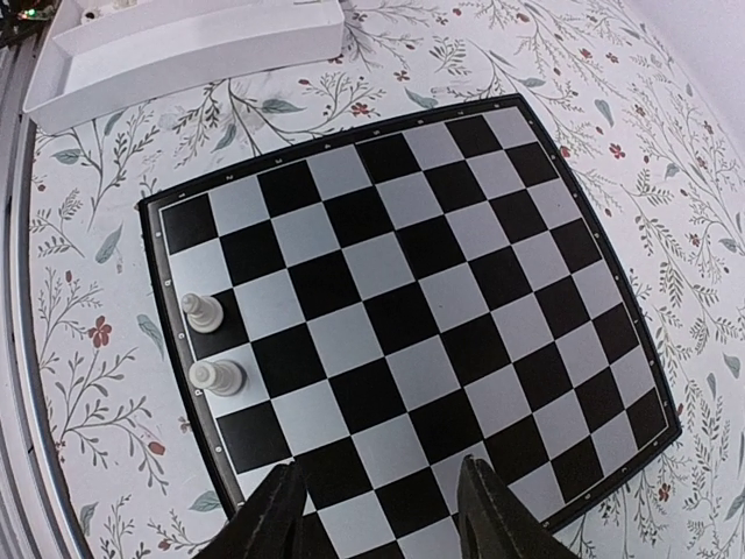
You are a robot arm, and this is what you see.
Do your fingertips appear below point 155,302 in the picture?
Yes.

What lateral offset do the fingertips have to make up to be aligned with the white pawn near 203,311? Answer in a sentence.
For the fingers to line up with the white pawn near 203,311, the hand should shift 86 millimeters to the left.

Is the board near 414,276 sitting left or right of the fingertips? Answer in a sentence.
Measured against the claw, the board lies right.

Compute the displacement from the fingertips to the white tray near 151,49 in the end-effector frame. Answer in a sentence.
From the current fingertip position, the white tray is reached by moving 195 millimeters to the left, 152 millimeters up and 268 millimeters forward.

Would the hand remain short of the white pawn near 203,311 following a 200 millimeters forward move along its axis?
No.

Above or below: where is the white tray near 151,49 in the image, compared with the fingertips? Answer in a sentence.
The white tray near 151,49 appears above the fingertips in the image.

